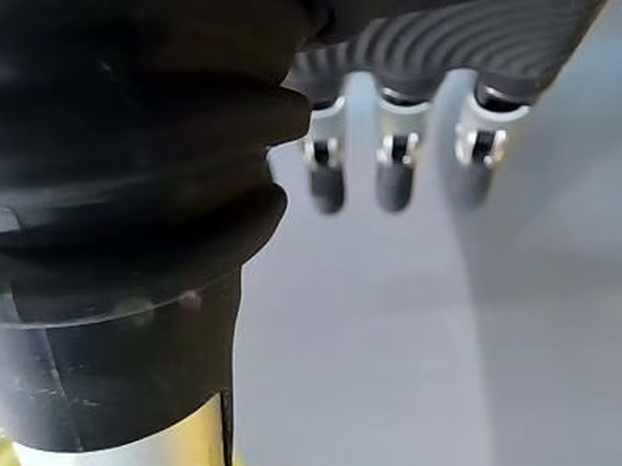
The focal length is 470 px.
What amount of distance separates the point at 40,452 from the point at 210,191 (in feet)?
0.17

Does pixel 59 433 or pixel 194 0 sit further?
pixel 59 433

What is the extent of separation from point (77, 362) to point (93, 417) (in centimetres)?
1.2

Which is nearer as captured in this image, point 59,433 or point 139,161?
point 139,161

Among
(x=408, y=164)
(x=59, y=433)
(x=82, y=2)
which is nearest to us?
(x=82, y=2)

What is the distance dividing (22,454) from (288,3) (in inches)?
3.13

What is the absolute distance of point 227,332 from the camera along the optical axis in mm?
83

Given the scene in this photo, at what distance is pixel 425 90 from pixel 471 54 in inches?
1.04

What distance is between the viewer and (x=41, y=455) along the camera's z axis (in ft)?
0.25

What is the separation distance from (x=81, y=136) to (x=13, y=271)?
0.066ft

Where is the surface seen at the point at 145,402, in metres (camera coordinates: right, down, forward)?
(-0.026, 0.027, 0.077)

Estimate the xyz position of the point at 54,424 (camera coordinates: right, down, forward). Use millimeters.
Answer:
(-40, 30, 74)

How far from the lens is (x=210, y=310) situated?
0.245 feet

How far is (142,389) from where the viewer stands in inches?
2.96

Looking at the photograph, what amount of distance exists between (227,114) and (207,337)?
0.119 ft

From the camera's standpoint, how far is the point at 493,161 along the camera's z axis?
17.0 cm

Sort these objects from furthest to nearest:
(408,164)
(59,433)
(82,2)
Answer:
(408,164) → (59,433) → (82,2)

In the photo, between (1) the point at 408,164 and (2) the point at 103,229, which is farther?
(1) the point at 408,164

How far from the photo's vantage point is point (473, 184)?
186 millimetres

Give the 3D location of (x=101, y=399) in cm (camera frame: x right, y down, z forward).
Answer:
(-3.2, 2.6, 7.4)

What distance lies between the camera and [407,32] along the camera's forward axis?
0.10 m

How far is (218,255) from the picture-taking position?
0.07 m

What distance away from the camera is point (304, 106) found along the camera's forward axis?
0.08m
